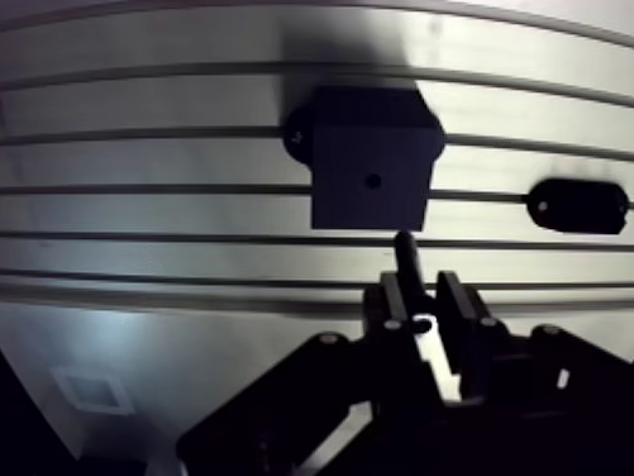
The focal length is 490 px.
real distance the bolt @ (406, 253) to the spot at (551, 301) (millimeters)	337
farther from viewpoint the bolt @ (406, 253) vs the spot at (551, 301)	spot at (551, 301)
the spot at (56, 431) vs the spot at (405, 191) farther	spot at (56, 431)
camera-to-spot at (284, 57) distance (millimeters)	317
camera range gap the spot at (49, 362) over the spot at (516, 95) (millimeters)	178
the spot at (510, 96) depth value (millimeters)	329
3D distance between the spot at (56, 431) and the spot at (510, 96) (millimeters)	719
